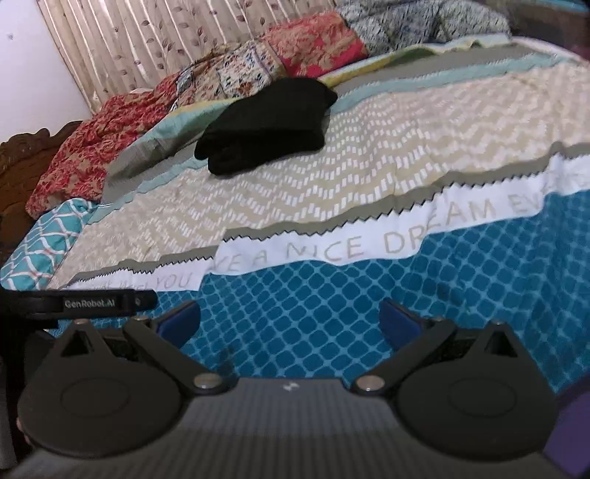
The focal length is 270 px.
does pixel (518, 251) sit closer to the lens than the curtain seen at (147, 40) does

yep

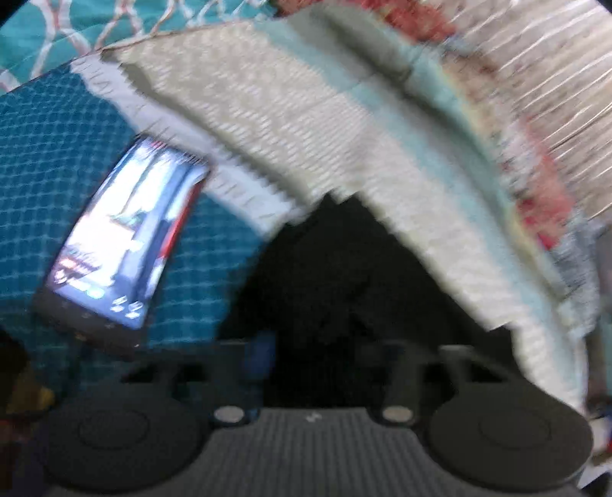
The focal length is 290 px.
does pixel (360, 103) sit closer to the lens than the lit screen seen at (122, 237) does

nope

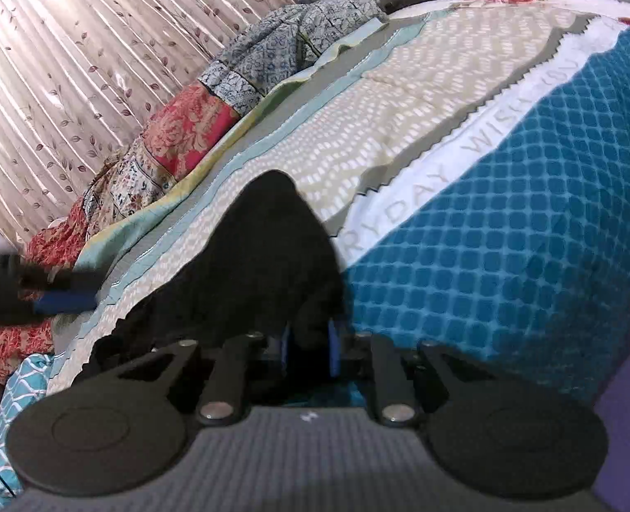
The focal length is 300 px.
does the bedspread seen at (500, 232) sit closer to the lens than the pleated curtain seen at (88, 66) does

yep

